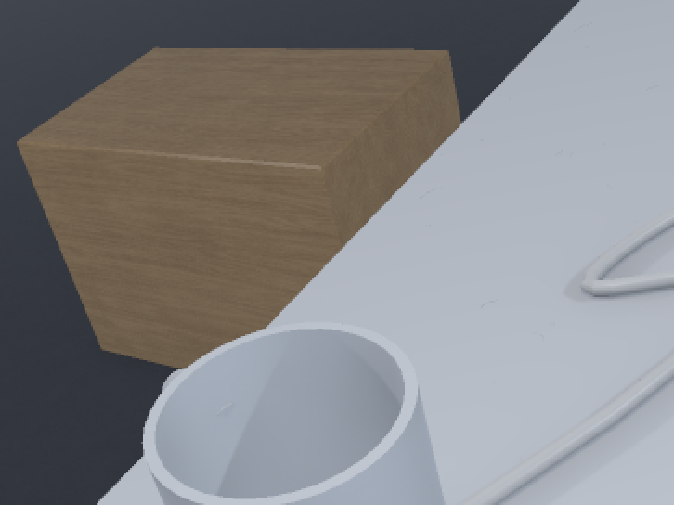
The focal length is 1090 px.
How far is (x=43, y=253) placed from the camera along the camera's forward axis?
2.585m

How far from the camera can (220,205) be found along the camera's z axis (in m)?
1.720

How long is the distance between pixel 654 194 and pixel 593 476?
6.97 inches

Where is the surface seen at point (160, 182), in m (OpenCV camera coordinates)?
(-0.289, -0.114, 1.768)

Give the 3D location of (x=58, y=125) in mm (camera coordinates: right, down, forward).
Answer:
(-502, -229, 1938)

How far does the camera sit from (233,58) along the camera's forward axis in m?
2.024

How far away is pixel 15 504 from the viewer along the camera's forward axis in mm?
1812

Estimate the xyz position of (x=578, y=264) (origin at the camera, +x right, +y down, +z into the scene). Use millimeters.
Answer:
(99, 5, 455)

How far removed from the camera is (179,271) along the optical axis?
6.153ft

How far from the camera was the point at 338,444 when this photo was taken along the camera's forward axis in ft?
0.979

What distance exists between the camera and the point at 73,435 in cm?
194.2

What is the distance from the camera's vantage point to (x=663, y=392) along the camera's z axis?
0.378 meters

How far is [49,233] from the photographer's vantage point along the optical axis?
2673mm
